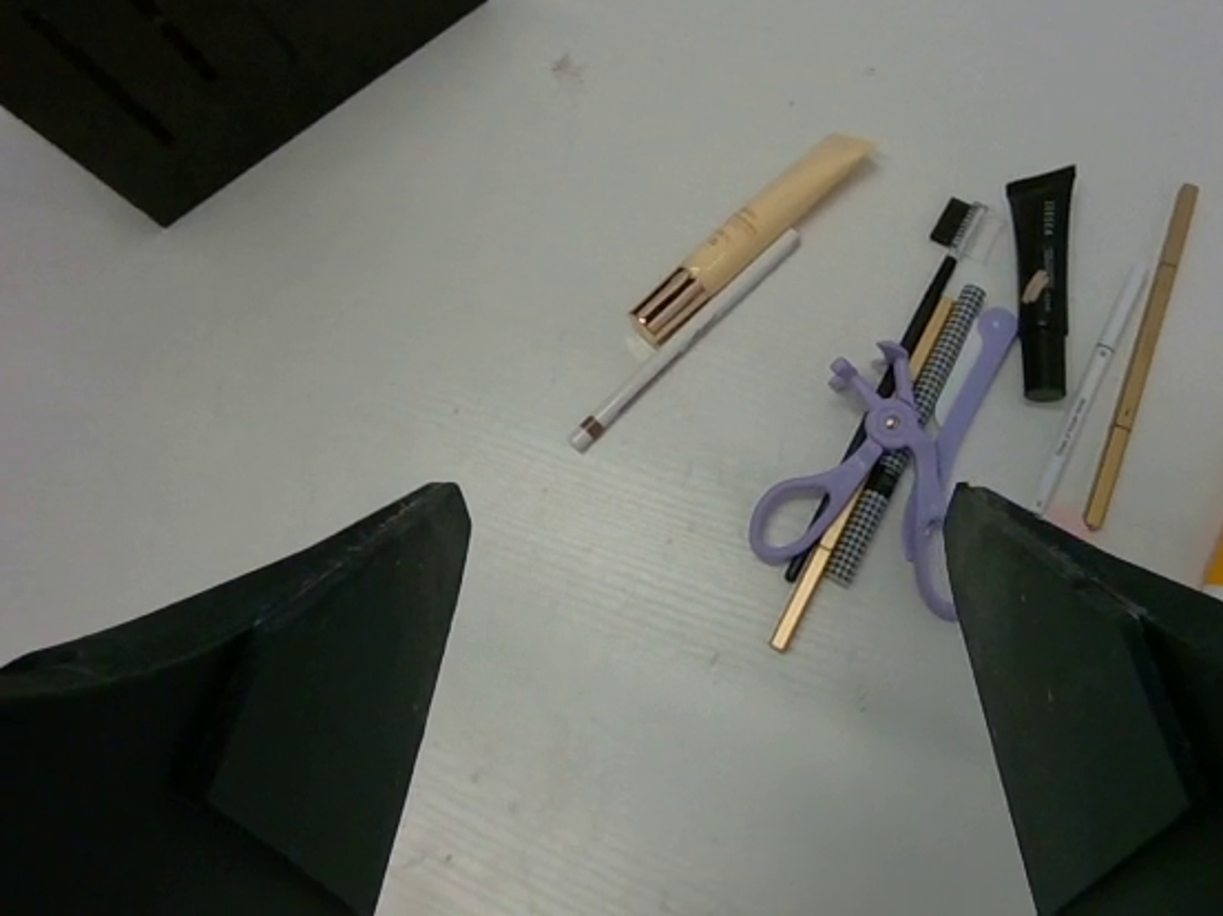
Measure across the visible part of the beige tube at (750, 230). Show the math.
Real size ≈ 12.4 cm
Opposite edges: (639, 332), (854, 138)
Apparent size = √((854 − 639)² + (332 − 138)²) = 290 px
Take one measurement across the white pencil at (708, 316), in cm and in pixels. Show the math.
Real size ≈ 12.5 cm
Opposite edges: (573, 445), (796, 233)
Apparent size = √((796 − 573)² + (445 − 233)²) = 308 px
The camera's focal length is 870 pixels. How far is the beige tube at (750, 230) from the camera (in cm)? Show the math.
Depth = focal length × real size / apparent size = 870 × 12.4 / 290 = 37.2 cm
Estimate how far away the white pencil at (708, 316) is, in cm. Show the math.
Depth = focal length × real size / apparent size = 870 × 12.5 / 308 = 35.3 cm
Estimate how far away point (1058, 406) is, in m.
0.332
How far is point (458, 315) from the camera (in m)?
0.368
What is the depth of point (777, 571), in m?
0.321
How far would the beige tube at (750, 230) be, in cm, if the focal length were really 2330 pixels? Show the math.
Depth = focal length × real size / apparent size = 2330 × 12.4 / 290 = 99.6 cm
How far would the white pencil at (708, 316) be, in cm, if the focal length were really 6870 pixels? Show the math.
Depth = focal length × real size / apparent size = 6870 × 12.5 / 308 = 278.8 cm
